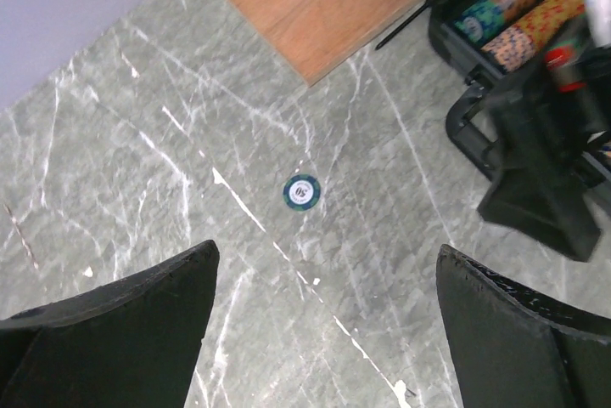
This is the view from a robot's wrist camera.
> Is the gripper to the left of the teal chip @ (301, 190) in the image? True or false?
False.
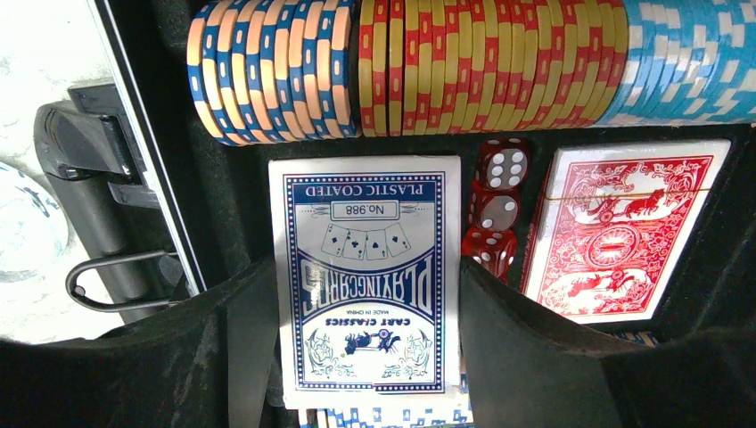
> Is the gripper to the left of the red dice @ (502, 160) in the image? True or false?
True.
